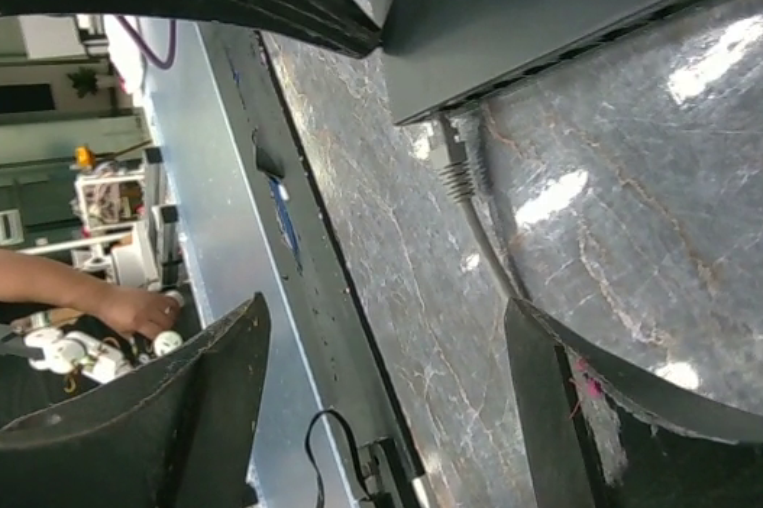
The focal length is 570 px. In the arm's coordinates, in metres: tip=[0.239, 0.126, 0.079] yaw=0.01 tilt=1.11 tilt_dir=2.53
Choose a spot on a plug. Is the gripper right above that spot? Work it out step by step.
Plug: at (456, 164)
Spot straight below the gripper: (577, 266)
Gap right in the picture ≈ -0.050 m
Gap up in the picture ≈ 0.027 m
Picture right, in the arm's axes = (cos(yaw), sin(yaw)) = (cos(0.01), sin(0.01)) = (1.000, 0.010)
Picture up, in the arm's axes = (-sin(yaw), cos(yaw)) = (-0.010, 1.000)
Move = gap right * picture right + gap up * picture up = -0.050 * (1.000, 0.010) + 0.027 * (-0.010, 1.000) = (-0.050, 0.026) m
Goal = tip + move = (0.239, 0.126) + (-0.050, 0.026) = (0.189, 0.152) m
Distance to move = sqrt((-0.050)^2 + 0.026^2) = 0.056 m
Lined up (within 0.02 m)? 0.056 >= 0.02, so no
